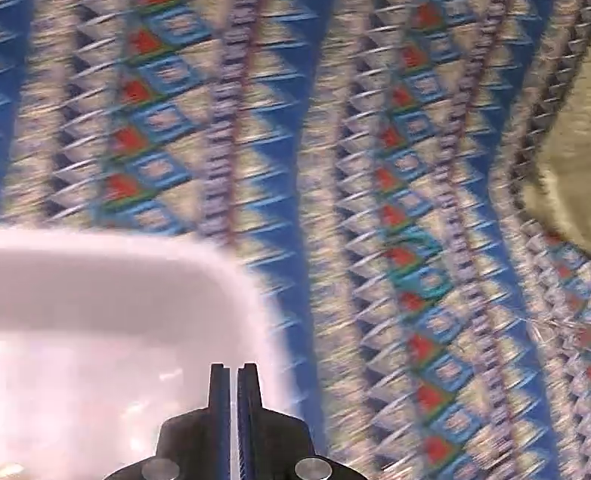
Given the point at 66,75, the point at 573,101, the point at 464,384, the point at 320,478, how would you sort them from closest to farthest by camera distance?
1. the point at 320,478
2. the point at 66,75
3. the point at 464,384
4. the point at 573,101

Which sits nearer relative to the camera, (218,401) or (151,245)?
(218,401)

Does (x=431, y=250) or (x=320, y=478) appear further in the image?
(x=431, y=250)

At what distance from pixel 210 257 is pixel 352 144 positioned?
0.200 m

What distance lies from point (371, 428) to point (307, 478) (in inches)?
8.94

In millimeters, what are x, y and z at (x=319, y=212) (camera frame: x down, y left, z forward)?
(-22, -19, 360)

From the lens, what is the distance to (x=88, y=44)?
288mm

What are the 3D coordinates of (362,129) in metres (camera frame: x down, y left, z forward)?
(-0.093, -0.058, 0.386)

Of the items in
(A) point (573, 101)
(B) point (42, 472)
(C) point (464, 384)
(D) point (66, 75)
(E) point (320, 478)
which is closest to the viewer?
(E) point (320, 478)

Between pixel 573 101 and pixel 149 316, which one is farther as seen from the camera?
pixel 573 101

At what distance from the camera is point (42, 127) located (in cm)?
28.8

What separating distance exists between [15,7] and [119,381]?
0.873 feet

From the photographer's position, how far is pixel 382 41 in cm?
35.2

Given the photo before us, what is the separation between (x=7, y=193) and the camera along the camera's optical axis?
0.264 meters

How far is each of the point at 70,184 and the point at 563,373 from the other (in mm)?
436

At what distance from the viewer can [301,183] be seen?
0.366 m

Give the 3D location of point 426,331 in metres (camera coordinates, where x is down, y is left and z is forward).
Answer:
(0.067, -0.099, 0.335)

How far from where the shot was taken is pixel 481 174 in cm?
45.0

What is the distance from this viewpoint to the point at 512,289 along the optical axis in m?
0.391

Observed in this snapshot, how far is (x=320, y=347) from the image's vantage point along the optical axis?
301mm

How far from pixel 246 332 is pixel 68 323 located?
4.17 inches

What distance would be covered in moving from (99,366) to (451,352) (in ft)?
0.815

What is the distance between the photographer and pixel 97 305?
23.3cm
